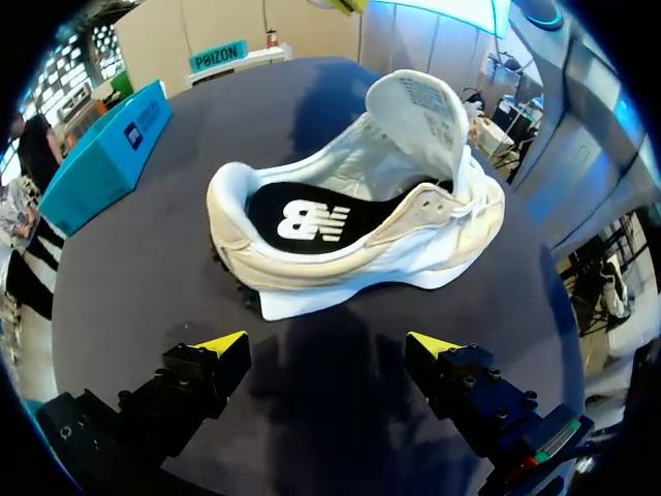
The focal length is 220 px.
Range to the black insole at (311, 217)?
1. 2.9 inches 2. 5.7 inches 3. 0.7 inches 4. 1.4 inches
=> 2.
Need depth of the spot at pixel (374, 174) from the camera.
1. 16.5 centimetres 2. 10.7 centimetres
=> 1.
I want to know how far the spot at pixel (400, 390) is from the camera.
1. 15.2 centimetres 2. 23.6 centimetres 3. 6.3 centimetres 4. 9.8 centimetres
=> 1.
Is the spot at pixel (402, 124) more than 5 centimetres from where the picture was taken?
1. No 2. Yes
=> 2.
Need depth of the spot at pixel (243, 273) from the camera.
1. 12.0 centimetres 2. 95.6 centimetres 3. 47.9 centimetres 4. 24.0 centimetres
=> 1.
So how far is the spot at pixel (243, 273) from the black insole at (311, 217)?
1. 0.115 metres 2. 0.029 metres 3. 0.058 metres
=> 3.
